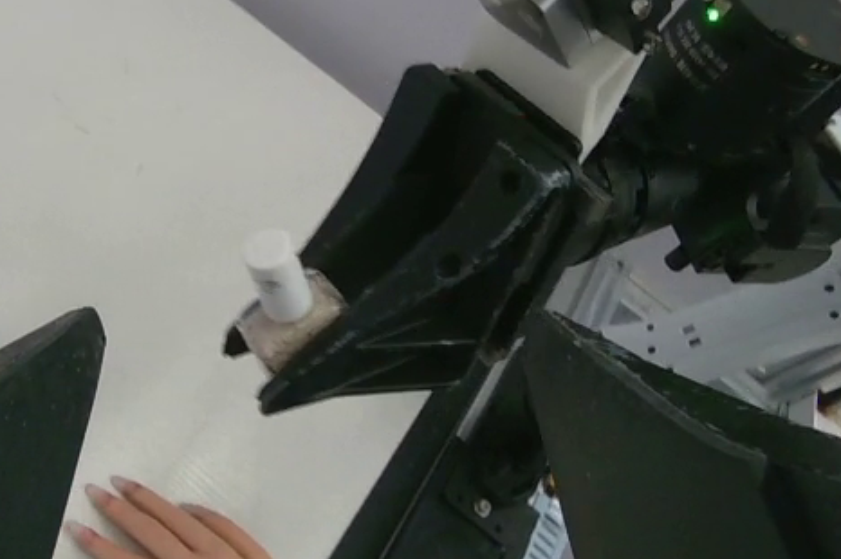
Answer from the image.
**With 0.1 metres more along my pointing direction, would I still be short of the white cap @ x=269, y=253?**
No

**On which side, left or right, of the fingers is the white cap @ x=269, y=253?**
Left

